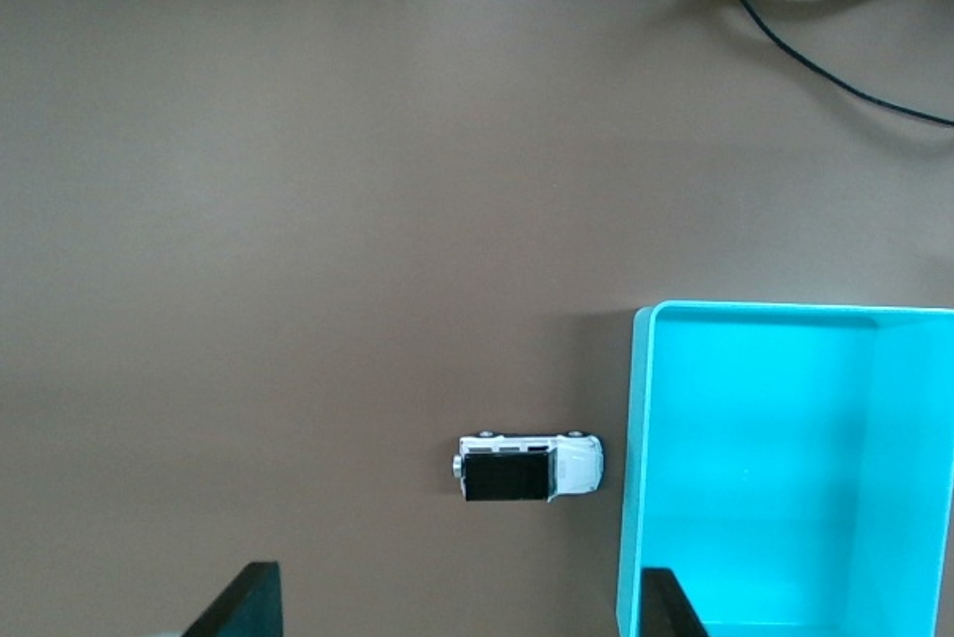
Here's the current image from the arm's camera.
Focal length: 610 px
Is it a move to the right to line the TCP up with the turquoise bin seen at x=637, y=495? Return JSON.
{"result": true}
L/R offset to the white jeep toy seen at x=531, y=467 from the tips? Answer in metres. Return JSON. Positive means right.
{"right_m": 0.035}
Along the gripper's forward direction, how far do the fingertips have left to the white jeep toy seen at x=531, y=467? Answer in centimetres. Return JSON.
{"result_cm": 34.2}
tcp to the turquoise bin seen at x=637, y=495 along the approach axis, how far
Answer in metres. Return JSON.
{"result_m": 0.303}
